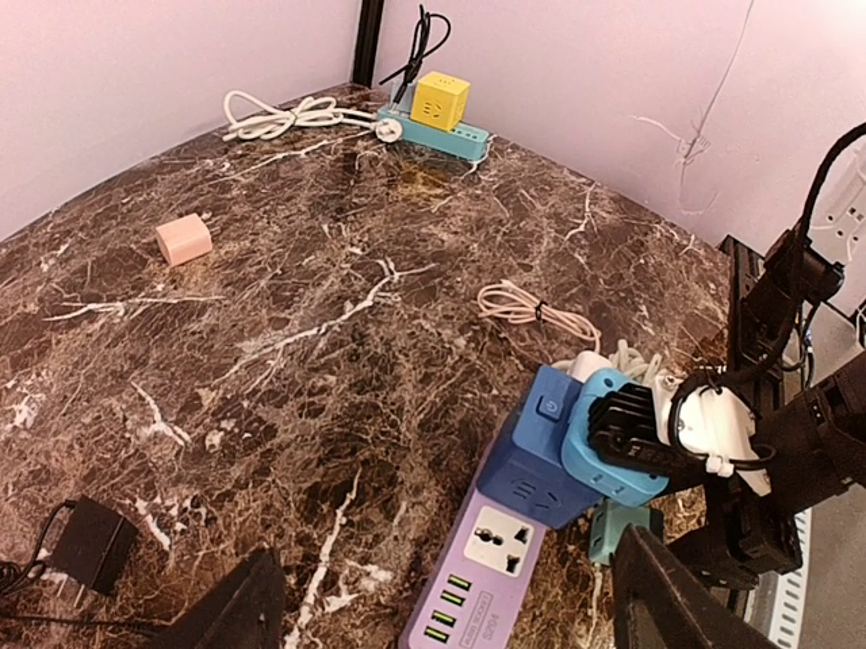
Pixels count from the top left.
<question>In the camera image, which side of the plug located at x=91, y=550, right or left, is the one nearer the gripper?
1. right
2. left</question>
<answer>1</answer>
<question>To stop the purple power strip from being pushed sideways into the plug, which side of the purple power strip should a stopper go on, right or left, as the camera sees it?
1. left
2. right</question>
<answer>1</answer>
